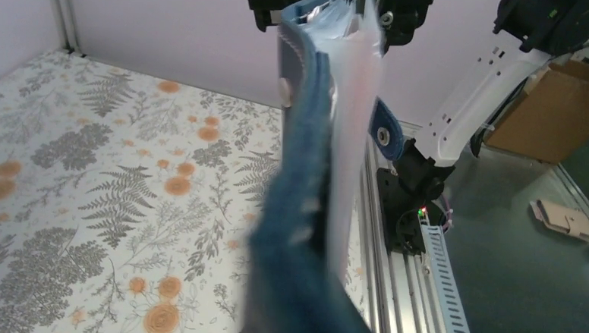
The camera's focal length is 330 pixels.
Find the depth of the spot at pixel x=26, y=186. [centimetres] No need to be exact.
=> That's 48 cm.
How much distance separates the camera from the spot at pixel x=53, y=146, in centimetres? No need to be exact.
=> That's 54 cm.
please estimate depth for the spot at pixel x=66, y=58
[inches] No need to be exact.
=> It's about 28 in away.
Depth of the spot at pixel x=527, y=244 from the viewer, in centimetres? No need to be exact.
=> Somewhere near 64 cm.
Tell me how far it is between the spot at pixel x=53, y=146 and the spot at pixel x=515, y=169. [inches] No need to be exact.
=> About 40 in.
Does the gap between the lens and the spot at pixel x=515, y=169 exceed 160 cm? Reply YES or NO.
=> NO
